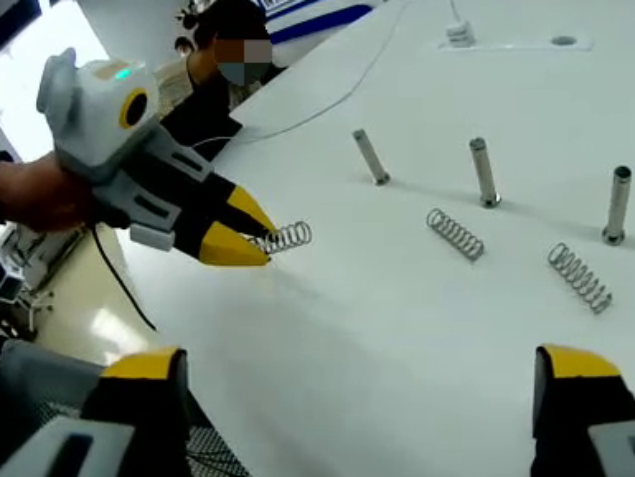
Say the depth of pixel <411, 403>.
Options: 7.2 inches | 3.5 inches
7.2 inches
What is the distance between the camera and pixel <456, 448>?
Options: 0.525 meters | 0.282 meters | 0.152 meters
0.152 meters
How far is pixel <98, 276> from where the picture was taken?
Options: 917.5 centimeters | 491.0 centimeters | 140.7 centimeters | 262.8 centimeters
262.8 centimeters
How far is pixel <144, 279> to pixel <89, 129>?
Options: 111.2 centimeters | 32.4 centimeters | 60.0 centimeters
32.4 centimeters
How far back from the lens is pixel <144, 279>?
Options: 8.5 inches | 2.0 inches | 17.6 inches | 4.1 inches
17.6 inches
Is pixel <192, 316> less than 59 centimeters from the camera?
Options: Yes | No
Yes
